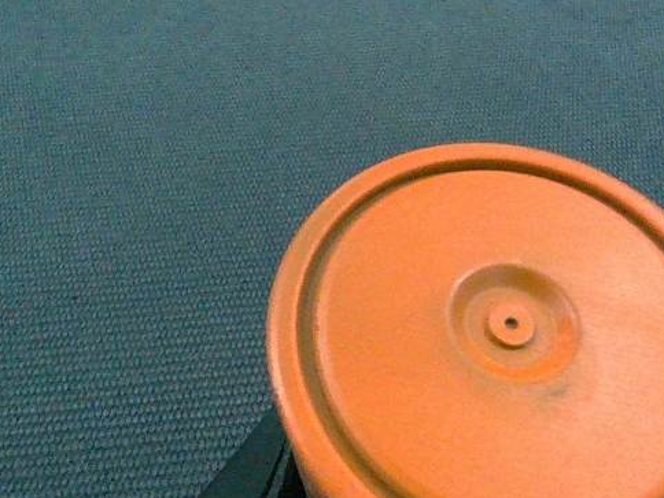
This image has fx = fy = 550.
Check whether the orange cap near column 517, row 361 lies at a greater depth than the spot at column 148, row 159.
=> No.
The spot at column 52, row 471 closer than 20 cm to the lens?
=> Yes.
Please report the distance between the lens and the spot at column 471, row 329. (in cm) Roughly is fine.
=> About 6 cm from the camera.
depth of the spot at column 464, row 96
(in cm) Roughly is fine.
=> Roughly 19 cm.
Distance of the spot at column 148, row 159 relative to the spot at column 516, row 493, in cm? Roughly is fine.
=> Straight line: 16 cm.
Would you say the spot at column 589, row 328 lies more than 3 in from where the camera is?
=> No.
